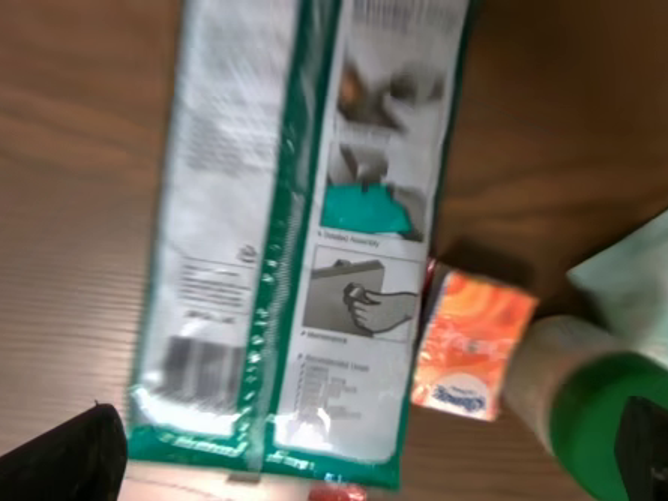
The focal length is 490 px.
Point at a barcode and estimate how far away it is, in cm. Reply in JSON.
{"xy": [204, 362], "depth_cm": 23.1}
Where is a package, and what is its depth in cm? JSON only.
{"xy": [314, 107], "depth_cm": 22.6}
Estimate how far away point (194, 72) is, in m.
0.229
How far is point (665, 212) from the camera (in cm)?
28.1
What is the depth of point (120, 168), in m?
0.246
